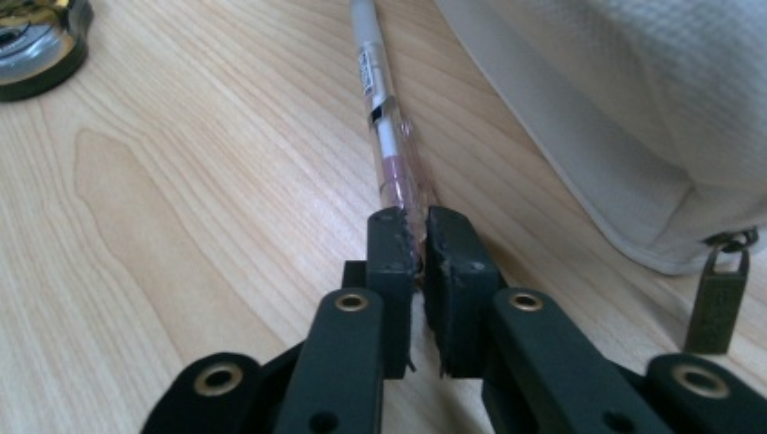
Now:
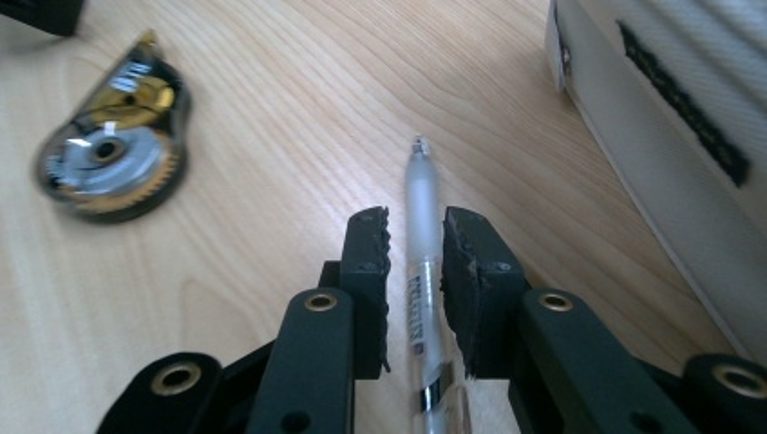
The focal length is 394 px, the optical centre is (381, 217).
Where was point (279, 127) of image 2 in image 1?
[168, 22]
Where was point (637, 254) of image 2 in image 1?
[456, 74]
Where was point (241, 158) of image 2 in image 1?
[134, 46]
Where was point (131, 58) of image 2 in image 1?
out of view
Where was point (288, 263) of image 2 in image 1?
[167, 109]
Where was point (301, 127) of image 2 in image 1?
[187, 20]
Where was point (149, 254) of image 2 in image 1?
[49, 116]
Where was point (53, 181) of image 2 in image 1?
out of view
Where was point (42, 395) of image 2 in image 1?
out of view
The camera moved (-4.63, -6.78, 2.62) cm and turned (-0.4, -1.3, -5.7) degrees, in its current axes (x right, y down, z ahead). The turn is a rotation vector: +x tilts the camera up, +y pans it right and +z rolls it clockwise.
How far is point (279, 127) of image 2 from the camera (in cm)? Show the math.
Match in image 1: (168, 22)
Lens distortion: small
With the camera's turn undone = (168, 22) rotated by (0.4, 1.3, 5.7) degrees = (199, 1)
Parallax in y = 1 - 127 = -126 px
Pixels from centre = 1 - 217 = -216 px
Depth = (focal length × move down - pixels from centre × move ahead) / parallax = (394 × (-6.78) - (-216) × 2.62) / (-126) = (-2671.32 - (-565.92)) / (-126) = -2105.4 / (-126) = 16.7 cm
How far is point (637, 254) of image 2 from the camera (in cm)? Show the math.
Match in image 1: (456, 74)
Lens distortion: small
With the camera's turn undone = (456, 74) rotated by (0.4, 1.3, 5.7) degrees = (480, 79)
Parallax in y = 79 - 254 = -175 px
Pixels from centre = 79 - 217 = -138 px
Depth = (focal length × move down - pixels from centre × move ahead) / parallax = (394 × (-6.78) - (-138) × 2.62) / (-175) = (-2671.32 - (-361.56)) / (-175) = -2309.76 / (-175) = 13.2 cm
